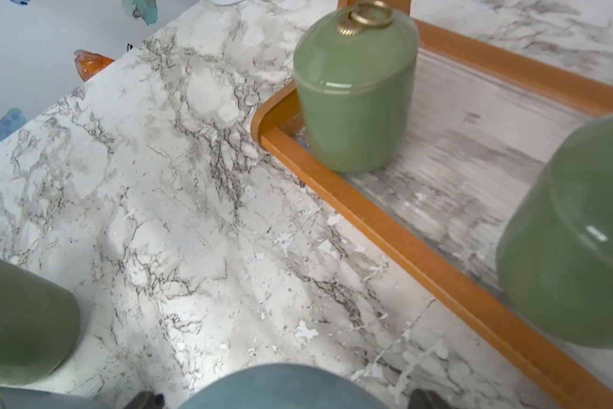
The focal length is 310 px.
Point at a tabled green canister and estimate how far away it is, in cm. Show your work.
Position in the image: (357, 49)
Opposite edges: (294, 78), (412, 93)
Size in the image = sqrt((412 - 294)^2 + (93 - 78)^2) = 119 px
True size ≈ 7.1 cm
Distance from the camera = focal length * true size / size in the image = 310 * 7.1 / 119 = 18.5 cm
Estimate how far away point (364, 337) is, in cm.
19.7
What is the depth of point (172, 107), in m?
0.37
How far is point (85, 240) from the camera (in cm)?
30.2
